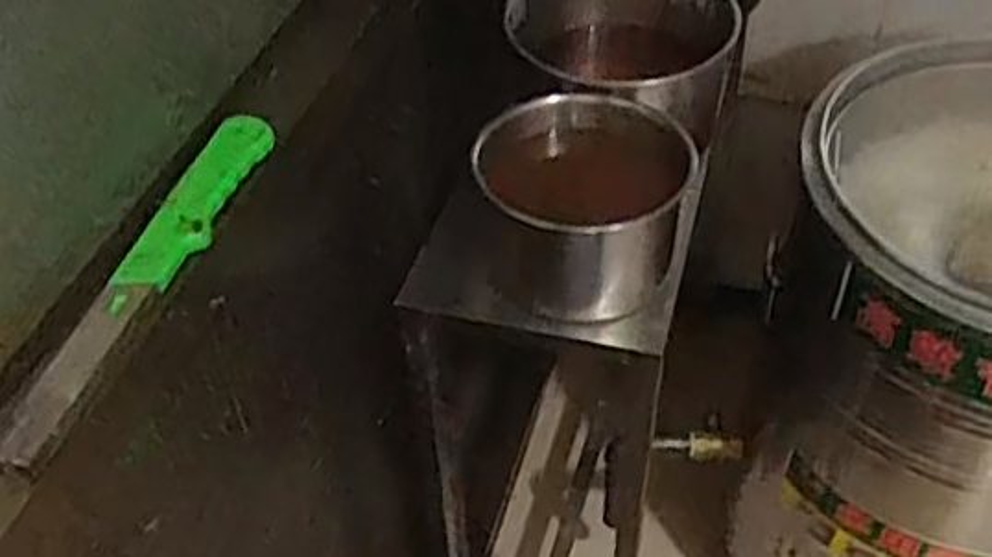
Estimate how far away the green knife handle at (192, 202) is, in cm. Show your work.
Edges: (259, 116), (142, 284)
Actual span ≈ 12.6 cm
Span in pixels = √((259 - 142)² + (284 - 116)²) = 205 px
Focal length ≈ 1050 px
Depth = focal length · actual span / span in pixels = 1050 · 12.6 / 205 = 64.5 cm
